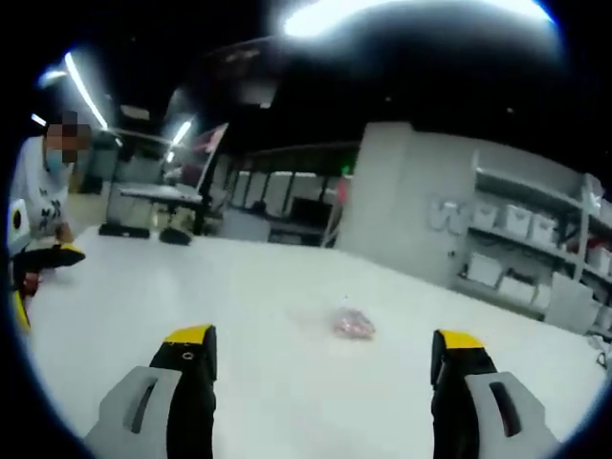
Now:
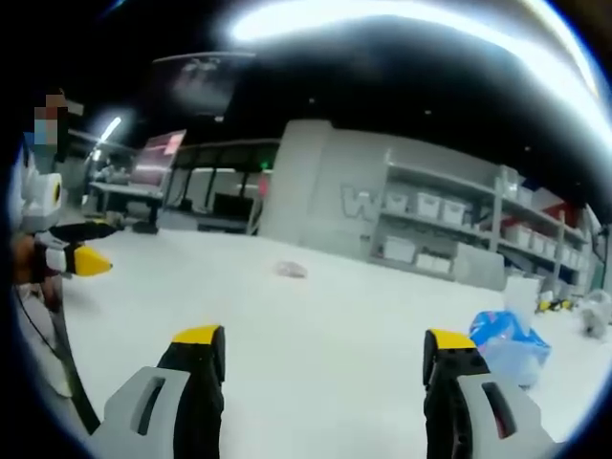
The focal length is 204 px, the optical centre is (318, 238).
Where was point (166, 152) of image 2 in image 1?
[207, 150]
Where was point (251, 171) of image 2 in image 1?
[332, 176]
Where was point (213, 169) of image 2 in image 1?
[292, 173]
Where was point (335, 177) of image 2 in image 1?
[420, 184]
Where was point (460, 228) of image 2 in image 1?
[547, 248]
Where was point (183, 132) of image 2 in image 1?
[223, 128]
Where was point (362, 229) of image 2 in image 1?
[448, 244]
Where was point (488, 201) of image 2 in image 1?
[574, 216]
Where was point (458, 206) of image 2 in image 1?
[548, 222]
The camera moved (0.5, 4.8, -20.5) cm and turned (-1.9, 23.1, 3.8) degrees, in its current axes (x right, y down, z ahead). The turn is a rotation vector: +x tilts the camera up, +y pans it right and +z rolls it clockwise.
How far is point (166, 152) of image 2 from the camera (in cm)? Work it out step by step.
Match in image 1: (207, 150)
Lens distortion: too large to triangulate
Estimated depth: about 55.5 cm
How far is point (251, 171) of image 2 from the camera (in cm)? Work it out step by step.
Match in image 1: (332, 176)
Lens distortion: small
With the camera's turn undone = (332, 176) rotated by (1.9, -23.1, -3.8) degrees = (242, 166)
Parallax in x = 242 - 251 = -9 px, too small to triangulate
Estimated depth: about 360.4 cm
